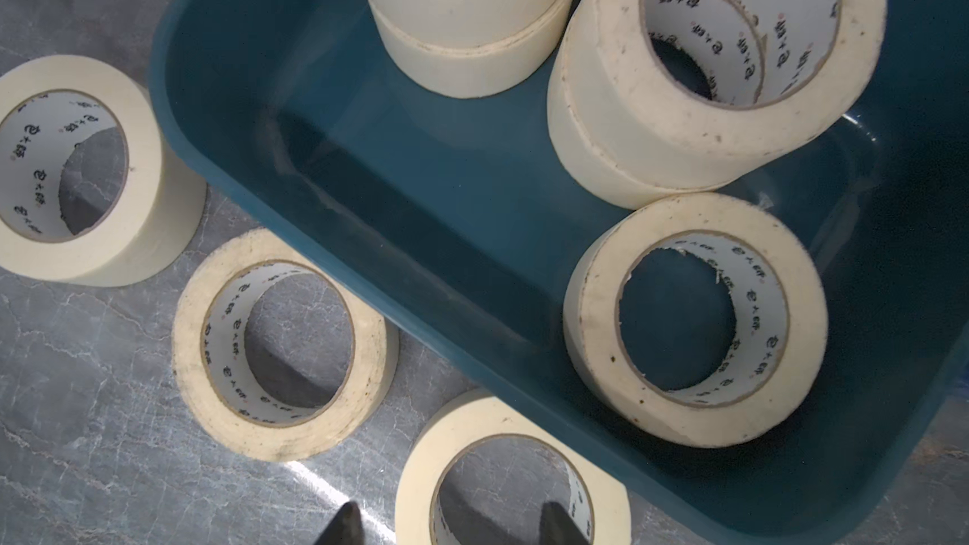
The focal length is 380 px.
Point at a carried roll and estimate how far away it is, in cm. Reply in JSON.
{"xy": [783, 42], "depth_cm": 17.6}
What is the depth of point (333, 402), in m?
0.20
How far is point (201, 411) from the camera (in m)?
0.20
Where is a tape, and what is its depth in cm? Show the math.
Location: (266, 428)
Edges: (183, 291), (360, 423)
Apparent size = √((360 − 183)² + (423 − 291)²) = 221 px
Real size ≈ 11.5 cm
Depth = focal length × real size ÷ apparent size = 380 × 11.5 ÷ 221 = 19.8 cm
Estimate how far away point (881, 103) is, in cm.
20.6
